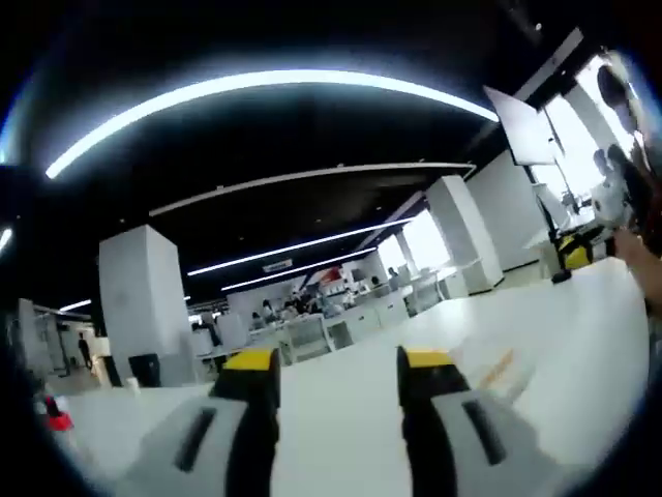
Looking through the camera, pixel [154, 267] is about 217 centimeters away.
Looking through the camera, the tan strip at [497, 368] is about 31 centimeters away.
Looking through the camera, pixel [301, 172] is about 278 centimeters away.
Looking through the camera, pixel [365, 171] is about 351 centimeters away.
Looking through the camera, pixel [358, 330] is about 242 centimeters away.
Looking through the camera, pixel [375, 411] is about 36 centimeters away.
